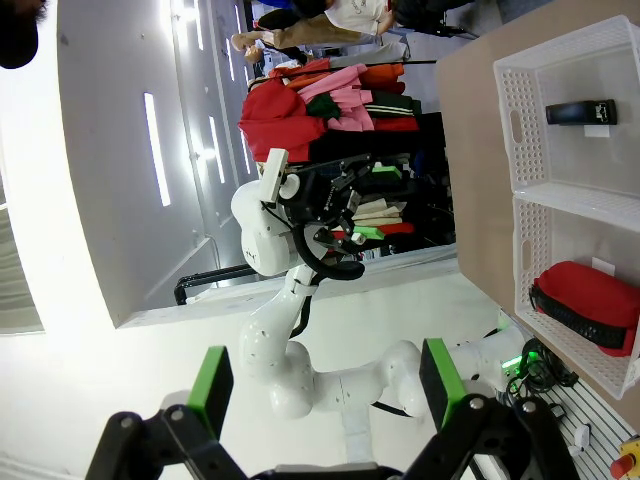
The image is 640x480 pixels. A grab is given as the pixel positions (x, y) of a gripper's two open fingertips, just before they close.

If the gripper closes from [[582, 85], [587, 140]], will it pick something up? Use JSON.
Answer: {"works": true}

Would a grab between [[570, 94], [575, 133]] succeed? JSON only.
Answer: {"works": true}

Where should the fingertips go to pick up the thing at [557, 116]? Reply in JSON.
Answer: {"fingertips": [[582, 94], [586, 132]]}

